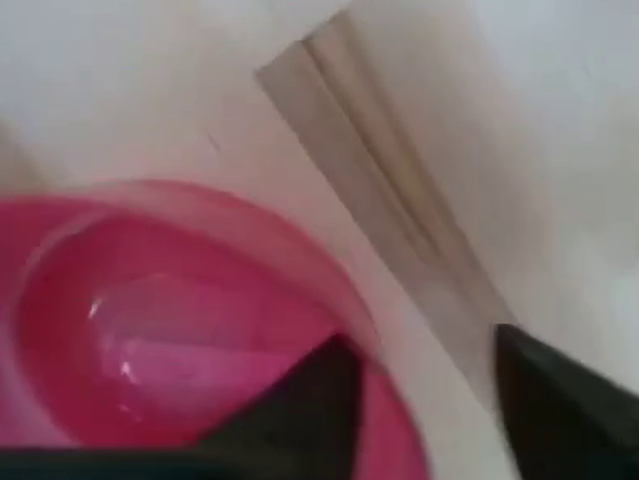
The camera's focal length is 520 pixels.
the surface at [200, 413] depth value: 13cm
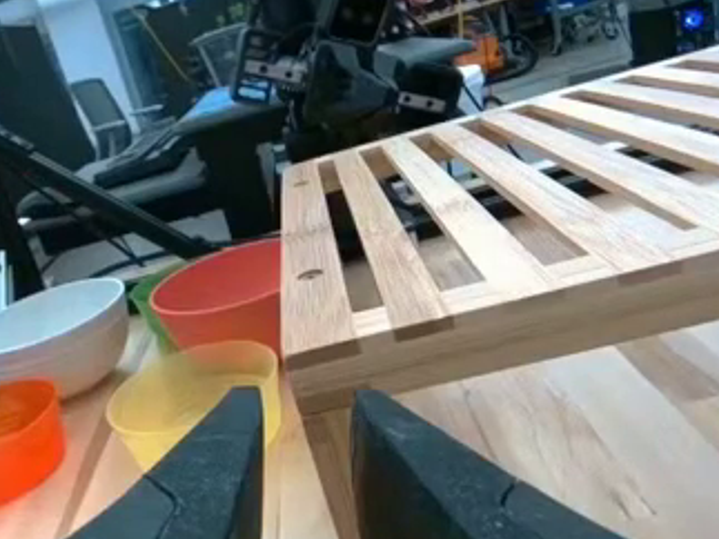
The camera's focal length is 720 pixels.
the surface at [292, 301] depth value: 22cm
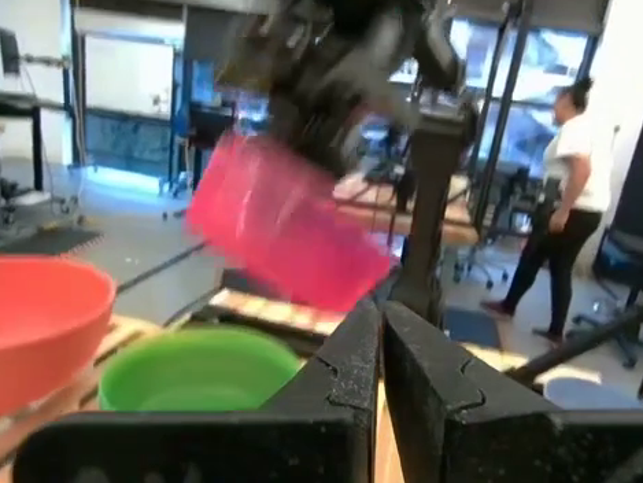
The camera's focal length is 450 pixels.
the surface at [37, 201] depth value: 366cm
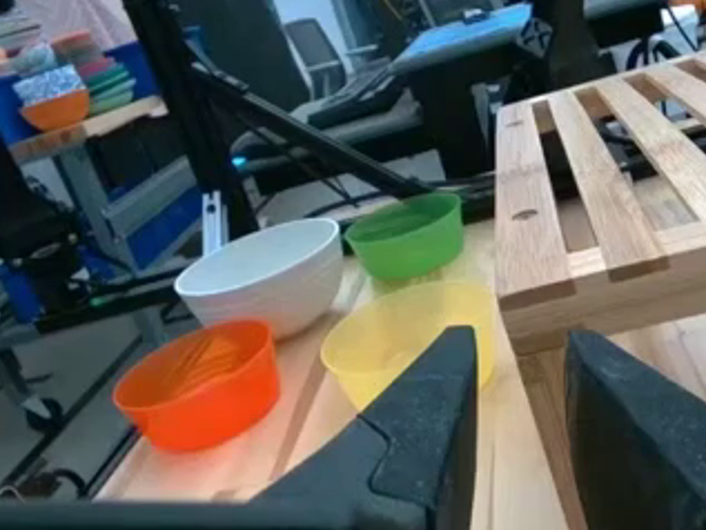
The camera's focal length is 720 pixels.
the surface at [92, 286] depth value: 98cm
